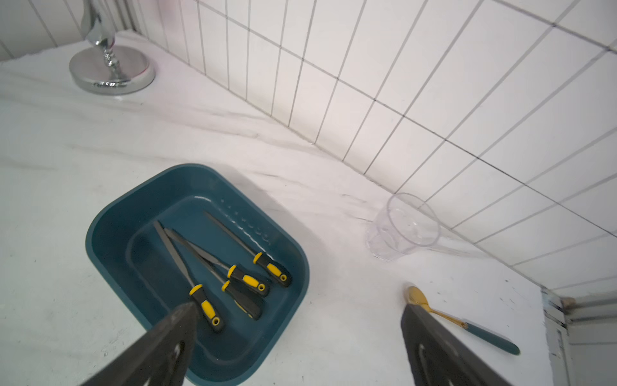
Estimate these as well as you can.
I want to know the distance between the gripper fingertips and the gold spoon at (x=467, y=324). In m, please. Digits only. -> 0.38
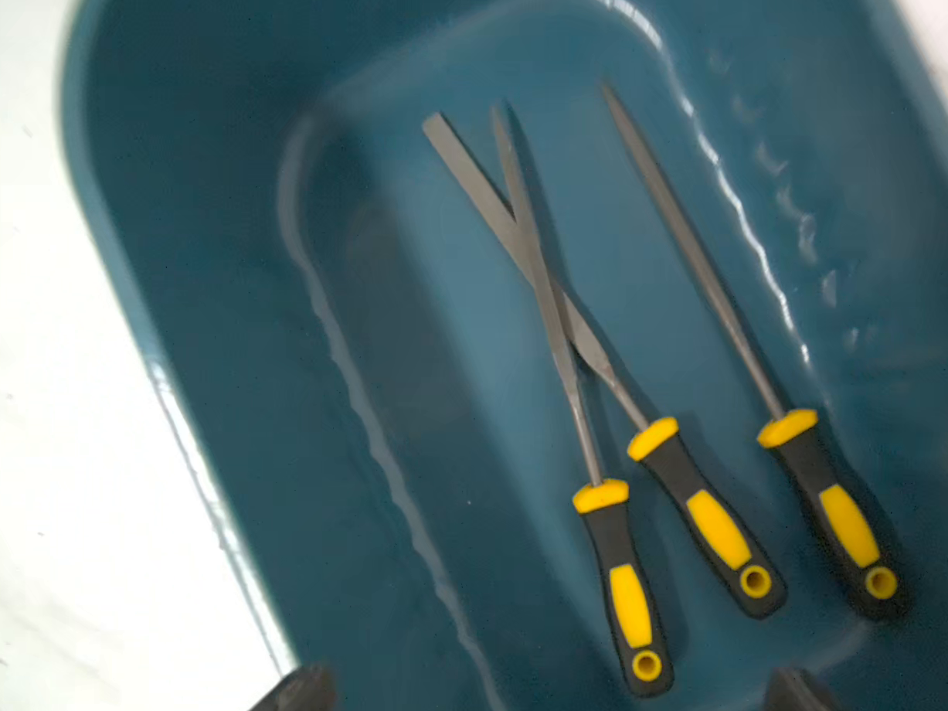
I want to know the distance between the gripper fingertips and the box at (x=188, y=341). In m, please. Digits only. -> 0.10
